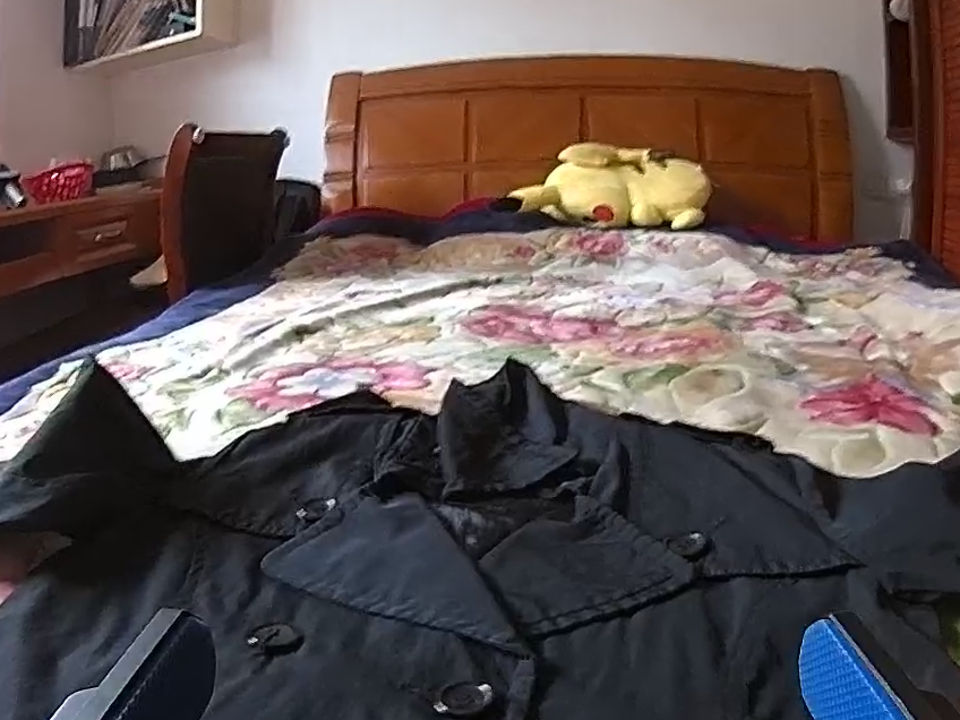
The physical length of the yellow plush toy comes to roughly 0.39 m.
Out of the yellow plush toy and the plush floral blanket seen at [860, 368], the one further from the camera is the yellow plush toy.
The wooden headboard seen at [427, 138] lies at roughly 1.81 m from the camera.
